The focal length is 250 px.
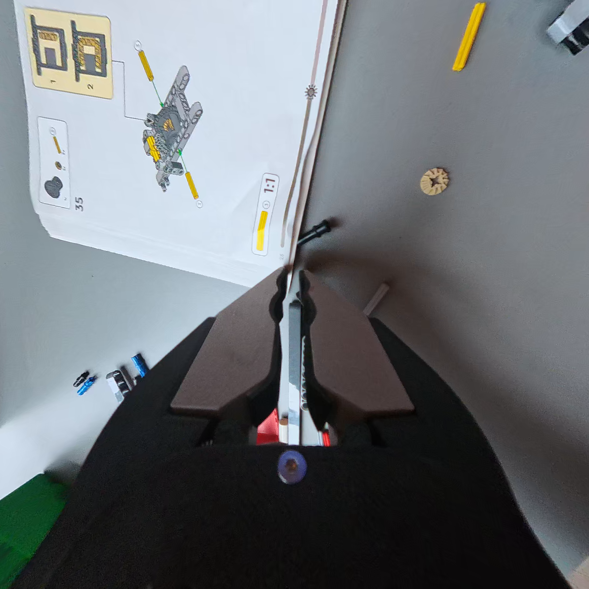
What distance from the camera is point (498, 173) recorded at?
0.403ft

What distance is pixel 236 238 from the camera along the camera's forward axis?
0.156 metres

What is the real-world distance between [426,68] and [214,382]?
0.548ft

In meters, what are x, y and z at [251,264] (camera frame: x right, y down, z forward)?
(-0.028, -0.019, 0.158)

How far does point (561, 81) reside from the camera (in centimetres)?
11.0

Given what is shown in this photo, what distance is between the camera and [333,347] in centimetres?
8.3

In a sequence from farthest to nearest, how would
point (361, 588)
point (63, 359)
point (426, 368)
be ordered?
point (63, 359), point (426, 368), point (361, 588)

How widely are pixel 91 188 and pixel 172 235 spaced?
0.220 feet

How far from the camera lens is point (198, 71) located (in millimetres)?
137

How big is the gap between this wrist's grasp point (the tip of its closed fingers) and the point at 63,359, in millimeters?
226

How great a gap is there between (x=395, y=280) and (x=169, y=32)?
18.6 cm

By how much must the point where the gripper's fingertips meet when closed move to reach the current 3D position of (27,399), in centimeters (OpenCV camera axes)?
(-26.0, 11.7, 8.8)

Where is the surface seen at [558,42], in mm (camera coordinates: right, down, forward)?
(105, -100, 99)

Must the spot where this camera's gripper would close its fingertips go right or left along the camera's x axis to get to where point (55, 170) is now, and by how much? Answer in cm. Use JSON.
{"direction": "left", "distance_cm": 16.8}

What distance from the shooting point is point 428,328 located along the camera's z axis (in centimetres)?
14.8

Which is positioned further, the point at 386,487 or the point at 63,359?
the point at 63,359

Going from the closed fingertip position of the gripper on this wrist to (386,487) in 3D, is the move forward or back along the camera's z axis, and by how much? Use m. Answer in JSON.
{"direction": "back", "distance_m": 0.105}

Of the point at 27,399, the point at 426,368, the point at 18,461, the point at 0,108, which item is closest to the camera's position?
the point at 426,368

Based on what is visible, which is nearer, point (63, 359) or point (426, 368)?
point (426, 368)

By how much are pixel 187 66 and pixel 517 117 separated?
17.1 cm

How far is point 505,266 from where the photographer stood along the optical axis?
5.19 inches

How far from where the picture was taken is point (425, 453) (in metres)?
0.056

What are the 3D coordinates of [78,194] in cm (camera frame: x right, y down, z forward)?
(-15.2, -7.0, 17.4)

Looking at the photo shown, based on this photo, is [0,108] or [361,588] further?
[0,108]

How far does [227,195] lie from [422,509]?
0.523ft

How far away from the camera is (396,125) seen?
127mm

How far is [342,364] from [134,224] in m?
0.172
